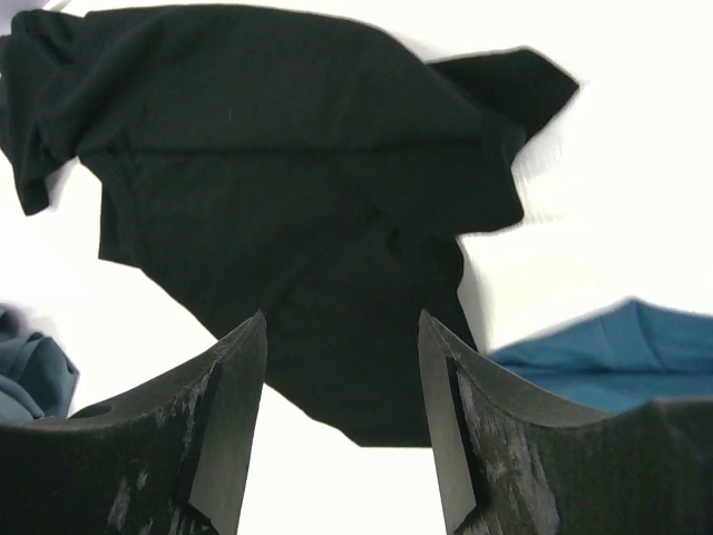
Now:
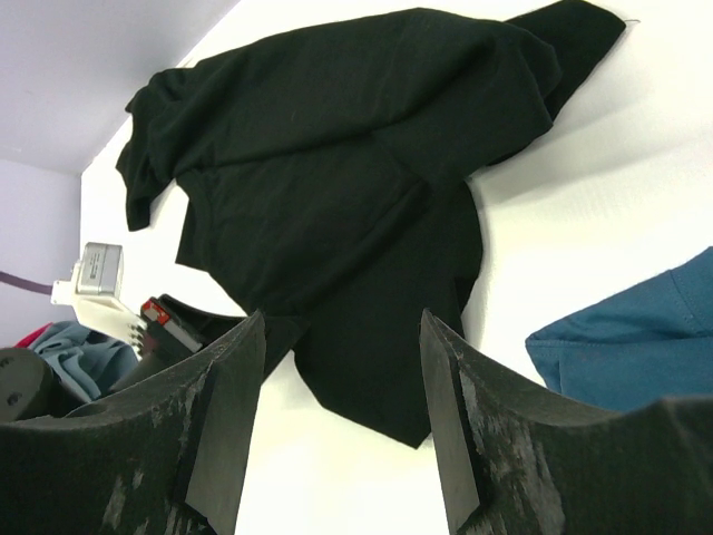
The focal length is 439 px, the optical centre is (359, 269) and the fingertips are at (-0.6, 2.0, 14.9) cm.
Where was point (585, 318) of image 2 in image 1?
[531, 348]
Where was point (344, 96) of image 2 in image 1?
[294, 109]
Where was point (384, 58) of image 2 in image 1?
[342, 80]
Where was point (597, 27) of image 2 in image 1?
[554, 86]
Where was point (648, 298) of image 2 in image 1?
[582, 337]
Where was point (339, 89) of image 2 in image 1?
[286, 99]
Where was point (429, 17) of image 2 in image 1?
[396, 57]
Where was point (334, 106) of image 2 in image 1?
[282, 117]
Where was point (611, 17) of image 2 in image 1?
[564, 77]
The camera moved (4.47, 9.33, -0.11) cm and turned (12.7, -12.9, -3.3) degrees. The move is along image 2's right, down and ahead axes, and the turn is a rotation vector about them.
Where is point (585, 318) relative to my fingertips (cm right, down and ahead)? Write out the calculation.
Match in image 1: (531, 348)
Lens distortion: small
Corrected for the turn = (531, 348) rotated by (-12.7, 12.9, 3.3) degrees = (669, 489)
Parallax in y = 489 - 318 = 171 px
Pixels from centre = 489 - 269 = 220 px
Depth = (focal length * move down - pixels from centre * move ahead) / parallax = (439 * 9.33 - 220 * (-0.11)) / 171 = (4095.87 - (-24.2)) / 171 = 4120.07 / 171 = 24.1 cm
Right of the camera = (x - centre x) * depth / focal length = (585 - 359) * 24.1 / 439 = 12.4 cm
Down from the camera = (y - centre y) * depth / focal length = (318 - 269) * 24.1 / 439 = 2.7 cm
From the fingertips = (right, down, depth) - fingertips = (12.4, 2.7, 24.1) - (-0.6, 2.0, 14.9) = (13.0, 0.7, 9.2) cm
Between the fingers? no
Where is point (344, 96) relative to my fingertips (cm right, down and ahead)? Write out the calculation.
Match in image 1: (294, 109)
Lens distortion: small
Corrected for the turn = (294, 109) rotated by (-12.7, 12.9, 3.3) degrees = (401, 213)
Parallax in y = 213 - 96 = 117 px
Pixels from centre = 213 - 269 = -56 px
Depth = (focal length * move down - pixels from centre * move ahead) / parallax = (439 * 9.33 - (-56) * (-0.11)) / 117 = (4095.87 - 6.16) / 117 = 4089.71 / 117 = 35.0 cm
Right of the camera = (x - centre x) * depth / focal length = (344 - 359) * 35.0 / 439 = -1.2 cm
Down from the camera = (y - centre y) * depth / focal length = (96 - 269) * 35.0 / 439 = -13.8 cm
From the fingertips = (right, down, depth) - fingertips = (-1.2, -13.8, 35.0) - (-0.6, 2.0, 14.9) = (-0.6, -15.8, 20.1) cm
Between the fingers? no
